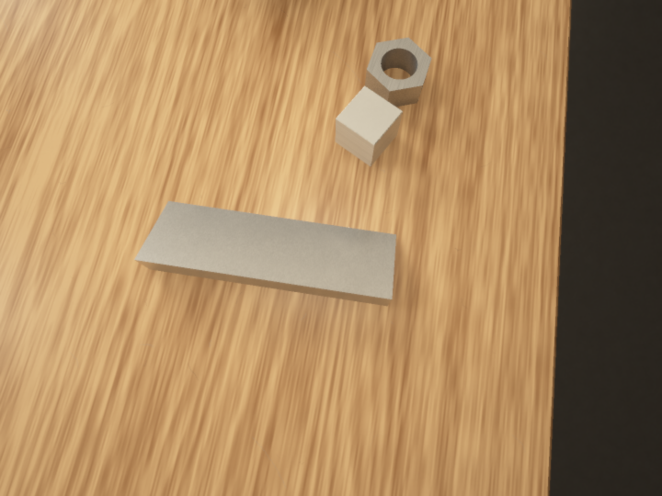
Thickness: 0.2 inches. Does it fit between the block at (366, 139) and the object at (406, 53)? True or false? true
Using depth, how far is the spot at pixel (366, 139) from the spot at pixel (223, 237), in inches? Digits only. 4.2
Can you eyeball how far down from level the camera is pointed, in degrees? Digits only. 74
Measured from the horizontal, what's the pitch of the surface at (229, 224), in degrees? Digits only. 27
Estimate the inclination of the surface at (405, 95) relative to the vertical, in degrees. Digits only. 0
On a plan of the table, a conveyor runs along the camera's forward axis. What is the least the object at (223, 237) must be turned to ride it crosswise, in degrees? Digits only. 9
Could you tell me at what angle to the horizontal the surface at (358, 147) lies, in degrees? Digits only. 90
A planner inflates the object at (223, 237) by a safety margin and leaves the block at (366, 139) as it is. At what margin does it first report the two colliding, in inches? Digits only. 1.7
